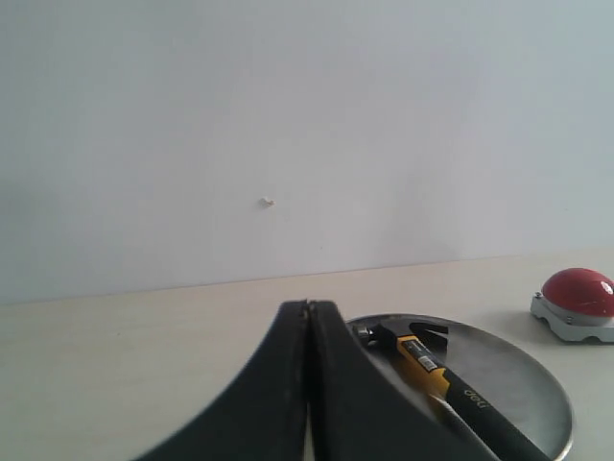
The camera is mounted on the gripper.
please estimate depth for the spot at pixel (463, 417)
Report lengths in inches. Just the number.
15.8
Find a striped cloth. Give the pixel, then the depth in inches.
Striped cloth not visible.
Roughly how far is the spot at pixel (284, 68) from the spot at pixel (467, 96) in the actual scene? Report lengths in inches. Just the number.
11.2
